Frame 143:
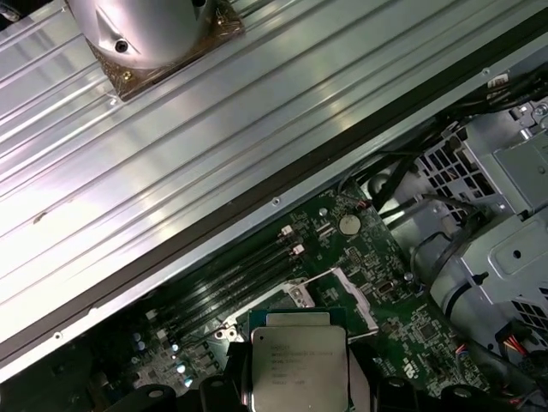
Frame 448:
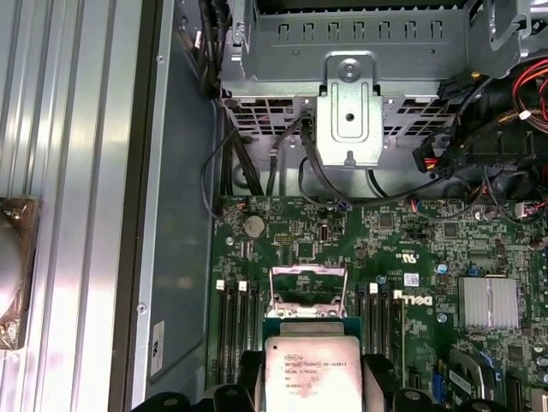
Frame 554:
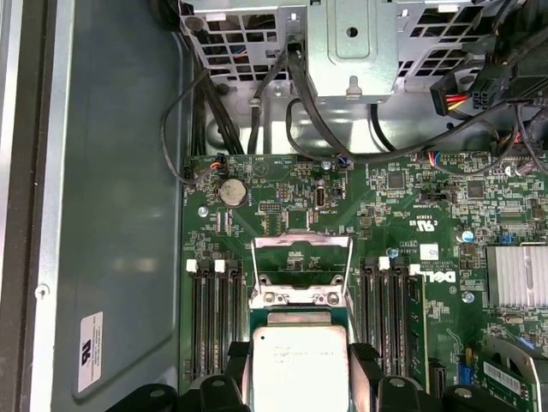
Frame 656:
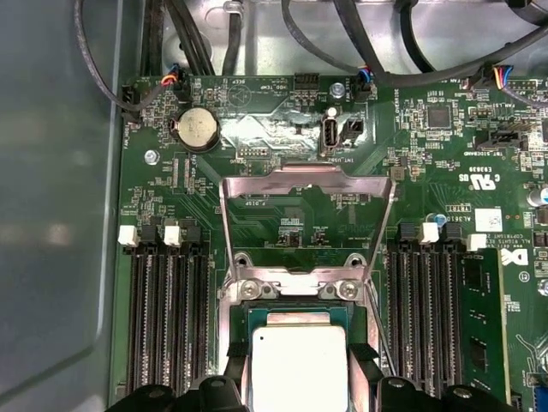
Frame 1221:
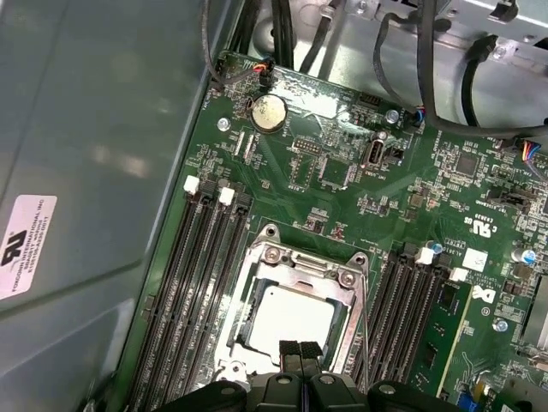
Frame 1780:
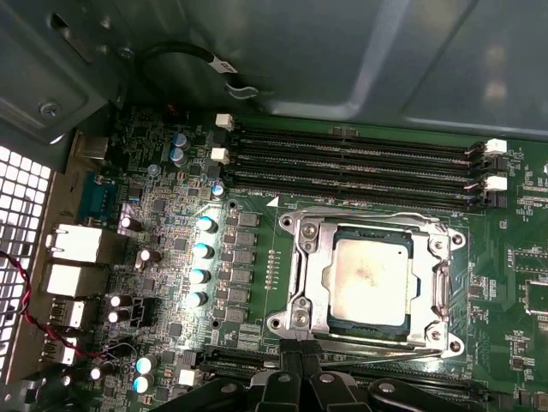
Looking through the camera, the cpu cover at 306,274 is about 18.1 cm away.
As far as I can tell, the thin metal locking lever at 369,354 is 17.5 cm from the camera.
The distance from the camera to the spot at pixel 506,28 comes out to 12.1 cm.
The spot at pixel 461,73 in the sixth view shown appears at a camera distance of 14.8 cm.
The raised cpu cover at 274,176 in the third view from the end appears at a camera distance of 11.2 cm.
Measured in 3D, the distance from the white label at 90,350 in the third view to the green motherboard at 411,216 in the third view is 21.8 cm.
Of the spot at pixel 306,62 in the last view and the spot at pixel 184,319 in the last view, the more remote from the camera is the spot at pixel 184,319 in the last view.
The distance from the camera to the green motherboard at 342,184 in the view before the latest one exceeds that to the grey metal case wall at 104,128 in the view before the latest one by 8.7 cm.
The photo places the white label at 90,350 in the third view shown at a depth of 14.6 cm.
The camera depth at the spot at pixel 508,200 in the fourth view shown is 16.7 cm.
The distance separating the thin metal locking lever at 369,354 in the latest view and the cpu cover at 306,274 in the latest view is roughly 5.2 cm.
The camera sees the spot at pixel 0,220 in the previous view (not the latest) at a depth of 8.3 cm.
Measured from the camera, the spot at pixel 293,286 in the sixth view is 18.1 cm away.
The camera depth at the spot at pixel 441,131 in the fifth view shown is 20.3 cm.
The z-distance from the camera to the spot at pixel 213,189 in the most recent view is 18.9 cm.
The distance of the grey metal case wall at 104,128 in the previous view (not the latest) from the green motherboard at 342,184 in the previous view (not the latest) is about 13.3 cm.
